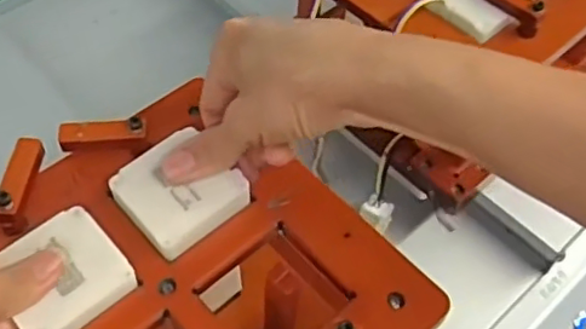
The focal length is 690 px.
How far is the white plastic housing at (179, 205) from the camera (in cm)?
33.8
